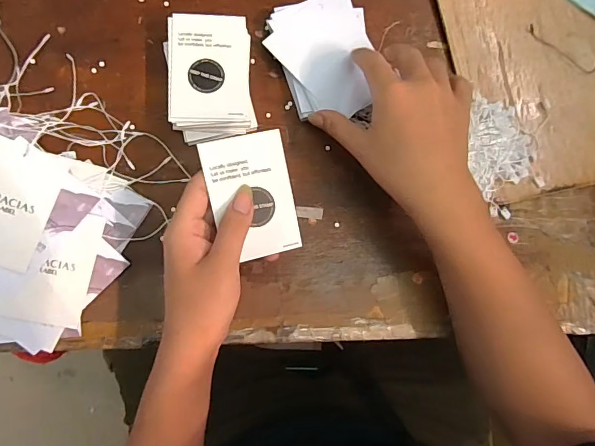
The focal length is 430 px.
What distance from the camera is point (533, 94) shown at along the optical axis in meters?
0.411

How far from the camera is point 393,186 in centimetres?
32.0

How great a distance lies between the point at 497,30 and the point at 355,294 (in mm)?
286

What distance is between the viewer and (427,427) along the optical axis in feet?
1.659

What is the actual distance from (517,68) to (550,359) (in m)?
0.265

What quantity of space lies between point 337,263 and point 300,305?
48mm

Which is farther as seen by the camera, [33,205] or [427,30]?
[427,30]

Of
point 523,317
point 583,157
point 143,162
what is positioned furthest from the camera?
point 583,157

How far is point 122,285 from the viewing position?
1.132 feet

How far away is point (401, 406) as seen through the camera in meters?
0.508

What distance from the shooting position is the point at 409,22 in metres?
0.410

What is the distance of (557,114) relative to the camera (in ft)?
1.345

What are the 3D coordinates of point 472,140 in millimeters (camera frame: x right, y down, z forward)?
(153, -72, 380)

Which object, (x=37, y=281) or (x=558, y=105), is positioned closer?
(x=37, y=281)

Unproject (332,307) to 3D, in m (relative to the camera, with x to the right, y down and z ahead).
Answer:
(0.030, 0.073, 0.367)

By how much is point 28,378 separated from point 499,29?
113.4 cm

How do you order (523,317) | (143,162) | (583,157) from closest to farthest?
(523,317) < (143,162) < (583,157)

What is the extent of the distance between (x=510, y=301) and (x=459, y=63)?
0.229 m

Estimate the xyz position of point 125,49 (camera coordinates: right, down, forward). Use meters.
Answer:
(-0.152, -0.153, 0.377)

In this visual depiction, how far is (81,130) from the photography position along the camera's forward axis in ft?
1.179

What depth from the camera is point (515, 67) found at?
0.413m

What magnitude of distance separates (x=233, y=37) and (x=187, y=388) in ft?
0.925

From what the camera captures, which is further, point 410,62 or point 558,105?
point 558,105
